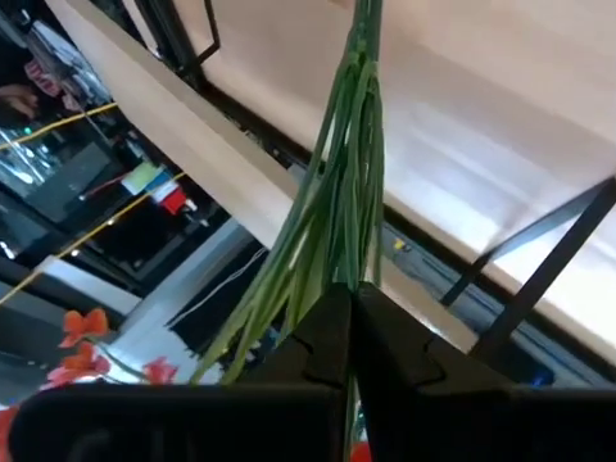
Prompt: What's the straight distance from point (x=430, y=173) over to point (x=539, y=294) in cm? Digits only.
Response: 19.2

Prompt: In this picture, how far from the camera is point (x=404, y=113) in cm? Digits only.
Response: 35.8

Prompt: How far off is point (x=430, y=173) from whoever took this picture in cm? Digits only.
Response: 39.5

